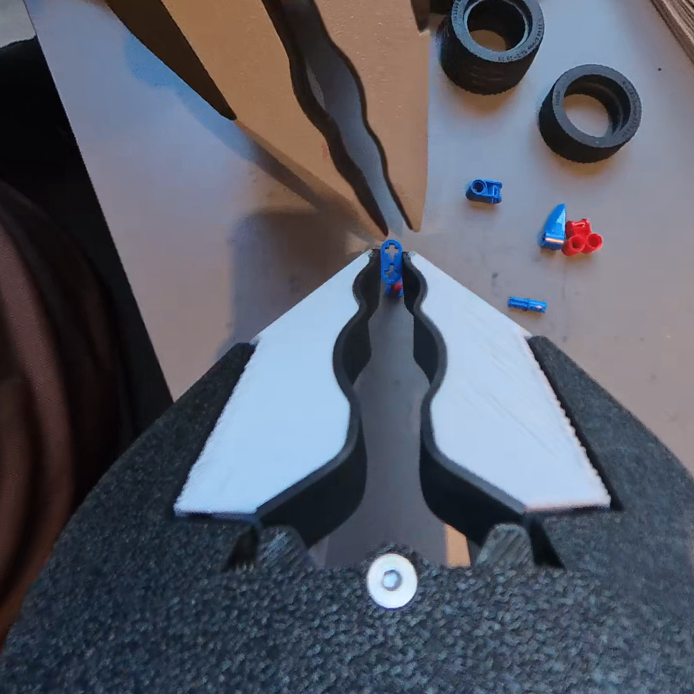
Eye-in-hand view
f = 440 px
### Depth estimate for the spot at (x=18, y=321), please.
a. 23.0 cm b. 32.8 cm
a. 23.0 cm

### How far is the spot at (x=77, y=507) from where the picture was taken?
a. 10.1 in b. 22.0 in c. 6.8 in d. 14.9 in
a. 10.1 in

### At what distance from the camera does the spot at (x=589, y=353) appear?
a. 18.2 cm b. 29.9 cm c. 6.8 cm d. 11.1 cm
a. 18.2 cm

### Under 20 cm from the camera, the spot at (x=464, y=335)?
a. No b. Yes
b. Yes

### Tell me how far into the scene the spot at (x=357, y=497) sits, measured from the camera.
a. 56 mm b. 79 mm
b. 79 mm

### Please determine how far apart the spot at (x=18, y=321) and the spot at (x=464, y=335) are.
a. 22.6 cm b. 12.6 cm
a. 22.6 cm

